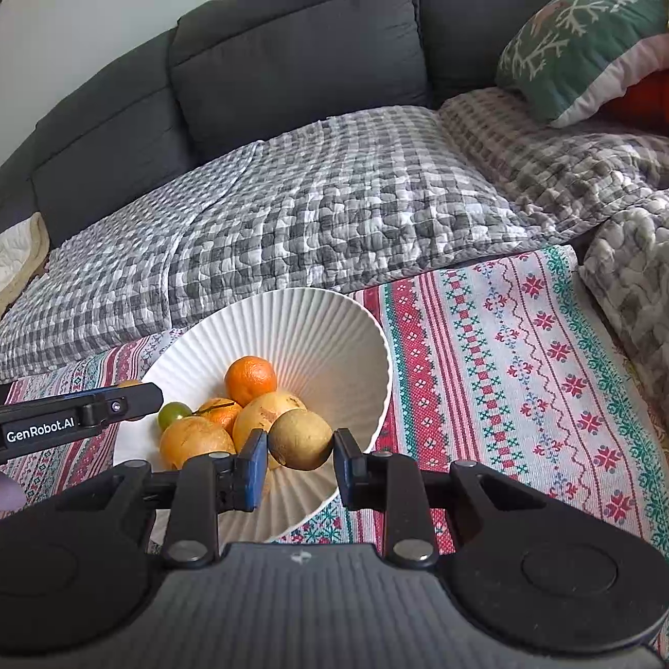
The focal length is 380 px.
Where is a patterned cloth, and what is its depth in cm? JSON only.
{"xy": [509, 374], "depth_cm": 21.4}
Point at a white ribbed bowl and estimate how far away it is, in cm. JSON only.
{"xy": [327, 349], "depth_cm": 26.7}
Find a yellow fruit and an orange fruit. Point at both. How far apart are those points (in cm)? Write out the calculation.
Yellow fruit: at (192, 435), depth ≈ 21.0 cm
Orange fruit: at (249, 377), depth ≈ 26.3 cm
Offset in the image plane ≈ 4.0 cm
Depth offset = 26.3 − 21.0 = 5.3 cm
Straight-line distance = √(offset in the image plane² + depth offset²) = √(4.0² + 5.3²) = 6.6 cm
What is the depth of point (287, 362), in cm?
28.8
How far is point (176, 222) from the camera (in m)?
0.480
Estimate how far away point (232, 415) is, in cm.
24.8
